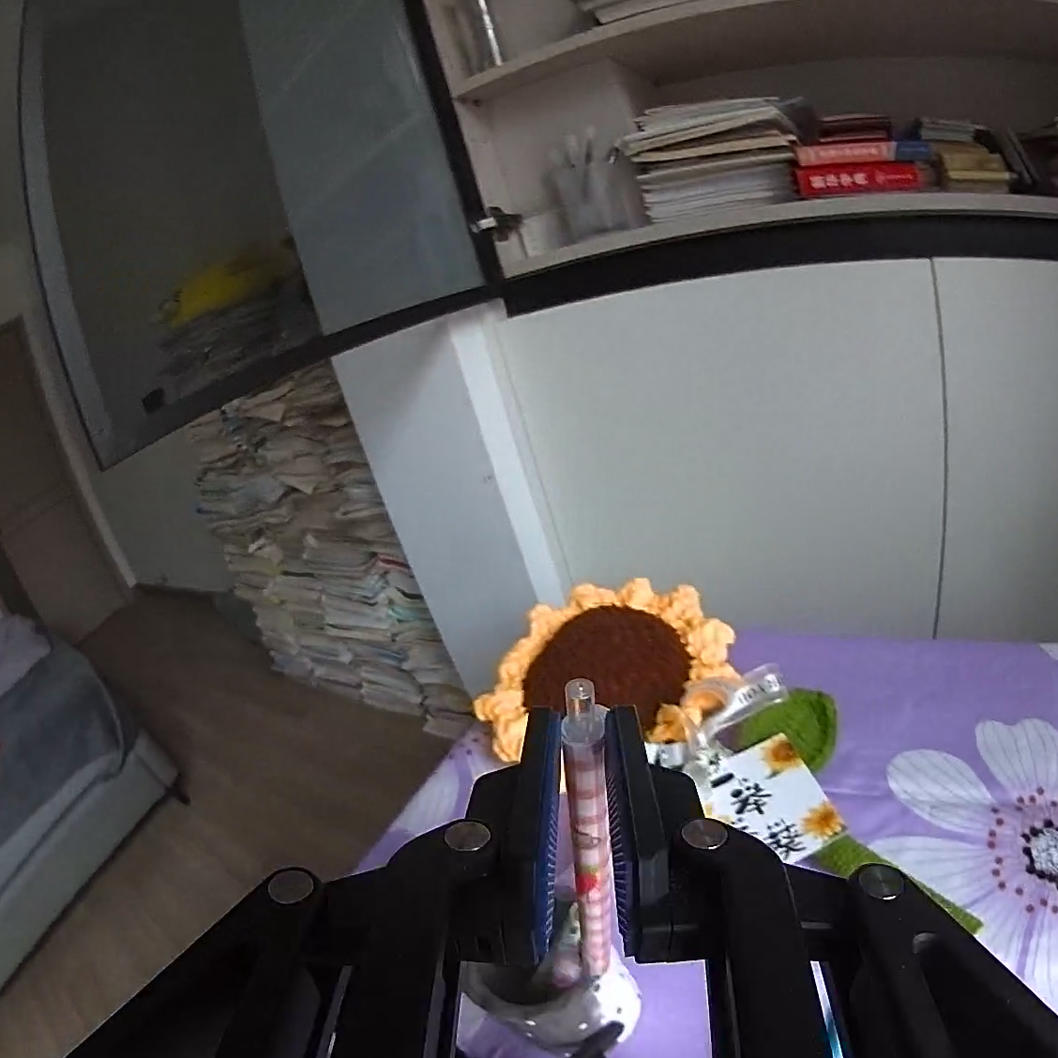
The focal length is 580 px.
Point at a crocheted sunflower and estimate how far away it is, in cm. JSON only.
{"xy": [643, 644], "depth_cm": 42.5}
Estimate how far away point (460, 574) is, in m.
0.87
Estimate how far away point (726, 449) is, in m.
0.65
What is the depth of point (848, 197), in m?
0.45
